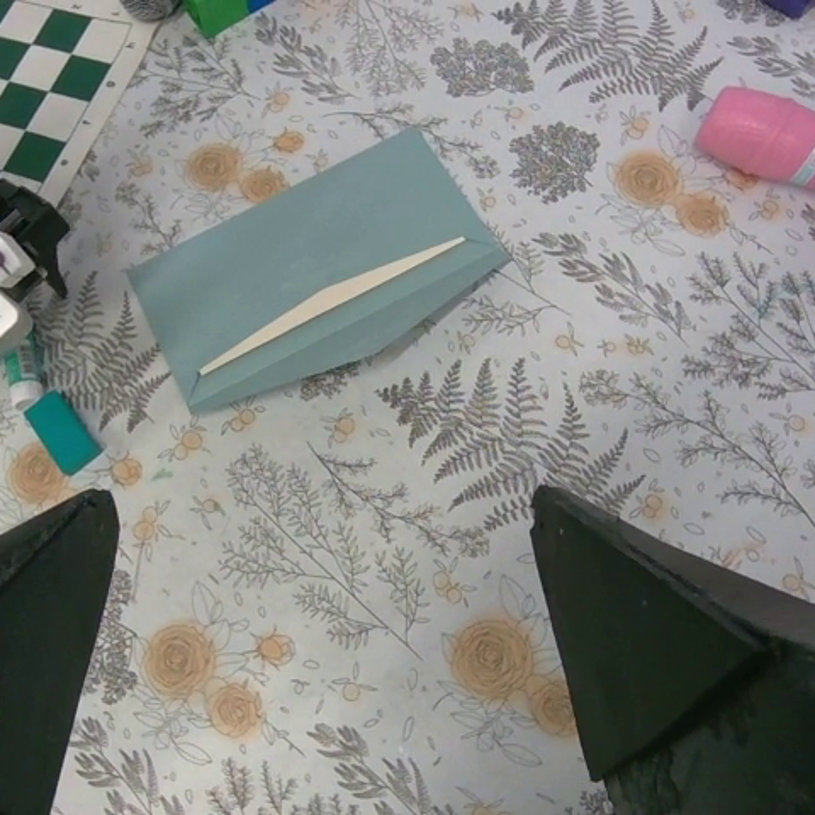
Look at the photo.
fingertips to the envelope at pixel (x=376, y=216) under 80 cm?
Yes
